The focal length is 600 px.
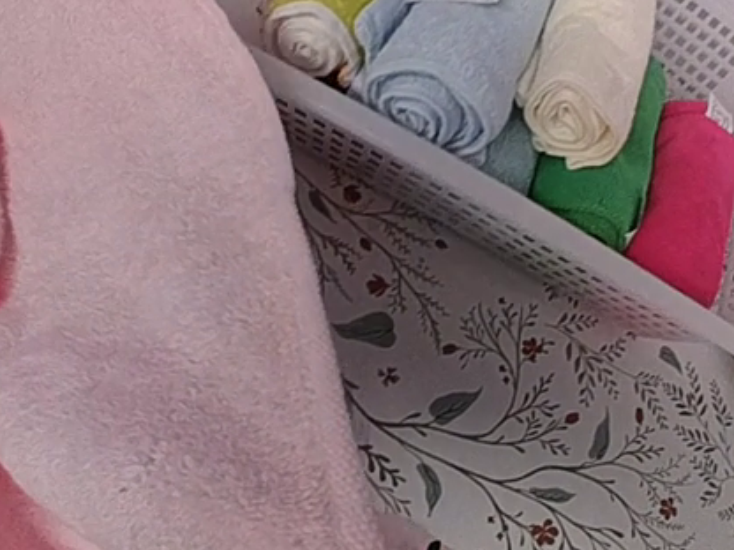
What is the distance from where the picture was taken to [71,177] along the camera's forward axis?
0.173 meters

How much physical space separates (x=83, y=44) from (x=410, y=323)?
215 millimetres

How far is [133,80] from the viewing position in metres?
0.168

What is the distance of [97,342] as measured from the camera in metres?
0.151

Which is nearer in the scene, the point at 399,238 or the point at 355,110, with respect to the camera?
the point at 355,110

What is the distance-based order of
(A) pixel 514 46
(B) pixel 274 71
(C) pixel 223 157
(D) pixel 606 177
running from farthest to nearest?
1. (D) pixel 606 177
2. (A) pixel 514 46
3. (B) pixel 274 71
4. (C) pixel 223 157

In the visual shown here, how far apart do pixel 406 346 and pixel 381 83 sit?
138 millimetres

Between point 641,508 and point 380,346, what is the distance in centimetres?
18.8

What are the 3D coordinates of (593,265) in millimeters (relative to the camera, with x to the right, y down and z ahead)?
(95, -4, 241)

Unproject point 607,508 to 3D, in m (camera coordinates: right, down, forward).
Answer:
(0.139, 0.138, 0.314)

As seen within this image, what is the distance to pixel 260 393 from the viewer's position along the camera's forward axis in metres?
0.129

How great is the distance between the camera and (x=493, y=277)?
34.5 centimetres

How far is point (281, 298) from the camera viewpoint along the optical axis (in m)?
0.133

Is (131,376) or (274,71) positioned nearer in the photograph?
(131,376)

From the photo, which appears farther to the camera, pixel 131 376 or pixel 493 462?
pixel 493 462

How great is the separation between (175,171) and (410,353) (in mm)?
192

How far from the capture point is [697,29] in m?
0.362

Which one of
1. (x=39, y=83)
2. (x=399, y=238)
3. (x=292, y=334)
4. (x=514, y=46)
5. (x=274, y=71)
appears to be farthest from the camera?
(x=399, y=238)

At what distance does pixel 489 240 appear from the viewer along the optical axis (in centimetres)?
32.6

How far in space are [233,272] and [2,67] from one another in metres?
0.142

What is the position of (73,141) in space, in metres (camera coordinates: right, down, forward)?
(-0.095, -0.042, 0.175)

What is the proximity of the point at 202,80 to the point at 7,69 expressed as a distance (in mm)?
98

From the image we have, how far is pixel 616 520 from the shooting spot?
12.30 inches
